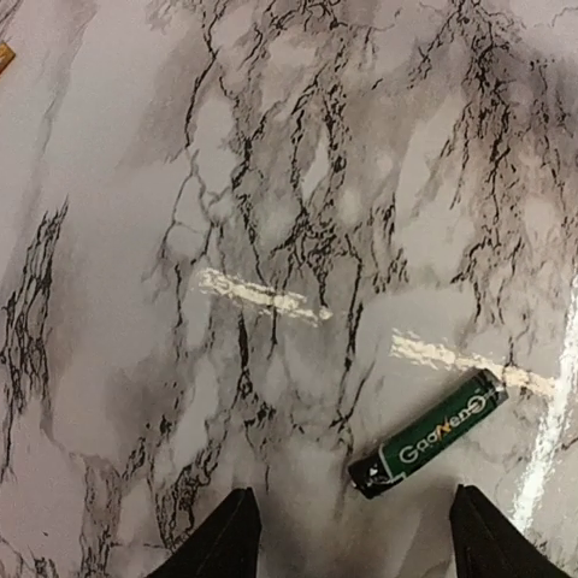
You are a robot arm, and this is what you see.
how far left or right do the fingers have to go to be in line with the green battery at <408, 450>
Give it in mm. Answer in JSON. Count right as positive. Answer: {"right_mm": 13}
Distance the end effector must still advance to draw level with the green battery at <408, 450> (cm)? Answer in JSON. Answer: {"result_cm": 0.7}
